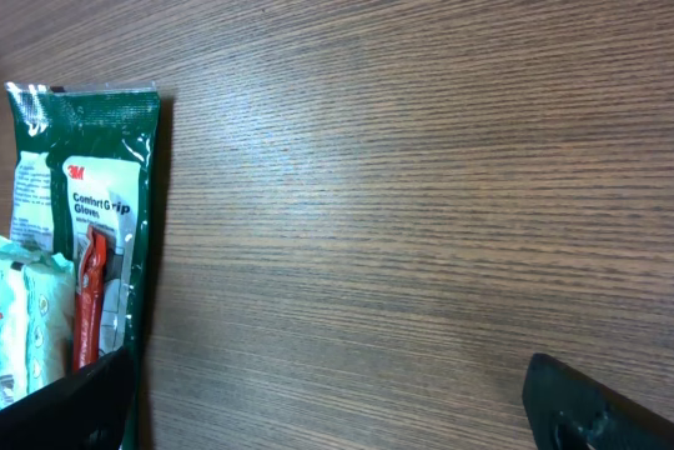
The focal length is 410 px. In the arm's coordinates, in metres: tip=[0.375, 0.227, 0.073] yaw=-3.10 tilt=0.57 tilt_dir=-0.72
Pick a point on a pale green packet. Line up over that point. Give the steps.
Pale green packet: at (29, 289)
Going straight down, the gripper lands at: (412, 298)
Gap right in the image: about -0.220 m
Gap up in the image: about -0.011 m, after correcting for the viewing angle (in raw pixels, the point is above the landing spot)
Image right, in the arm's axes = (cos(yaw), sin(yaw)) = (cos(-3.10), sin(-3.10)) = (-0.999, -0.042)
Image up, in the arm's axes = (-sin(yaw), cos(yaw)) = (0.042, -0.999)
Move = gap right * image right + gap up * image up = -0.220 * (-0.999, -0.042) + (-0.011) * (0.042, -0.999) = (0.219, 0.020) m
Target = tip + move = (0.375, 0.227) + (0.219, 0.020) = (0.594, 0.247) m
Distance to move = sqrt(0.219^2 + 0.020^2) = 0.220 m
Lined up before moving (within 0.02 m)? 0.220 >= 0.02, so no
